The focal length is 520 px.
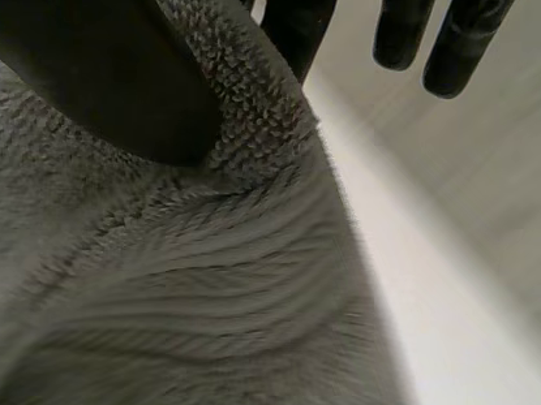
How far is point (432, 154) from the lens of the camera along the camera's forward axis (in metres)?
0.629

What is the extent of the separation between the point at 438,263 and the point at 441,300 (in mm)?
60

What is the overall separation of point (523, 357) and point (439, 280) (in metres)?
0.110

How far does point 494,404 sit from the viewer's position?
43.8 cm

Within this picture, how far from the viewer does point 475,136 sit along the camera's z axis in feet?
1.954

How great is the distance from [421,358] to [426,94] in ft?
1.096

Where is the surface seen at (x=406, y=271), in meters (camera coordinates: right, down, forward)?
(0.132, 0.067, 0.508)

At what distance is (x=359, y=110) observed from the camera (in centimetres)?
68.5

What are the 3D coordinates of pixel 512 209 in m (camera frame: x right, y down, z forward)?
(0.266, 0.007, 0.576)

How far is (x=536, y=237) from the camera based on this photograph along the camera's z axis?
0.564m

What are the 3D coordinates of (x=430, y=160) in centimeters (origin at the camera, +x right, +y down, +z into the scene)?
(19.3, -5.0, 63.1)

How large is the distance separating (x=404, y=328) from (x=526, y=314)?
0.215m

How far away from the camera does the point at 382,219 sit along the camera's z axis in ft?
1.821

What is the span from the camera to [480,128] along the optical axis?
59.2 cm

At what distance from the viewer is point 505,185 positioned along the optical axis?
57.9 cm

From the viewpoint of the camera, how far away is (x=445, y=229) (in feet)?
2.043

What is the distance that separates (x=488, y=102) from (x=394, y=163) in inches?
5.15

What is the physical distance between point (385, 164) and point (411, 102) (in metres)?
0.082
